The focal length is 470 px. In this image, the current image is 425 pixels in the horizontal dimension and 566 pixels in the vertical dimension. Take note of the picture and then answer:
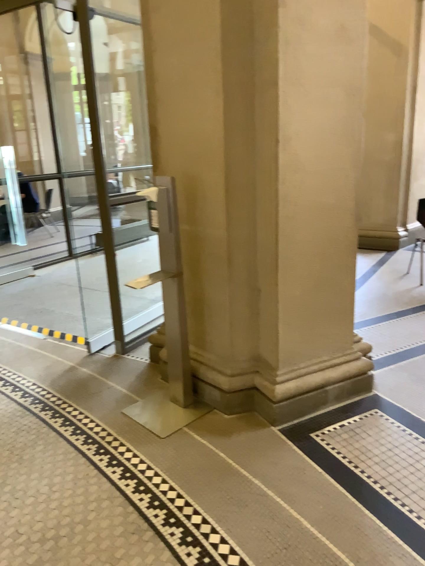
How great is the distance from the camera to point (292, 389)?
260cm

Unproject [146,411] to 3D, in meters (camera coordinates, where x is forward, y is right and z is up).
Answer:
(2.75, -0.39, -0.76)

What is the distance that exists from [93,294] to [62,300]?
32 cm

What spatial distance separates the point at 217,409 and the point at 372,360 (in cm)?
123

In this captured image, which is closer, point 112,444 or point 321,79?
point 321,79

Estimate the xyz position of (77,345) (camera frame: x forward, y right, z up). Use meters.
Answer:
(3.78, -1.09, -0.51)

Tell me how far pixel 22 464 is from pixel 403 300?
345 cm

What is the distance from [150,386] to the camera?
304 cm

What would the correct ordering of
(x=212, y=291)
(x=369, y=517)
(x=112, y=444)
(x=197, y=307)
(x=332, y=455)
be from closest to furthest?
(x=369, y=517)
(x=332, y=455)
(x=112, y=444)
(x=212, y=291)
(x=197, y=307)

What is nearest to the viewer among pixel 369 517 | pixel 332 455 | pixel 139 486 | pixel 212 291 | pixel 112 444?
pixel 369 517

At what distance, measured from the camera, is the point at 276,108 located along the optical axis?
7.27 ft

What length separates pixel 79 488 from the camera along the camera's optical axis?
2160 mm

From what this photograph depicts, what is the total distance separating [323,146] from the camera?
2.38 m

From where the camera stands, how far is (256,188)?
8.03 ft

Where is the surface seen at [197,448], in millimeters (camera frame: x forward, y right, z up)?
(2404, -84, -858)

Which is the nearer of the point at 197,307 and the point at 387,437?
the point at 387,437

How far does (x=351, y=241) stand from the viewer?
2.64 m

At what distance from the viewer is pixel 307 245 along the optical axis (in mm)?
2484

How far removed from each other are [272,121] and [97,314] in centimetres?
275

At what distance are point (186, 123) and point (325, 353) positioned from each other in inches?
59.7

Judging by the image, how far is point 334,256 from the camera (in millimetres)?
2594

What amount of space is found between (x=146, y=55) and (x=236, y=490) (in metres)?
2.35
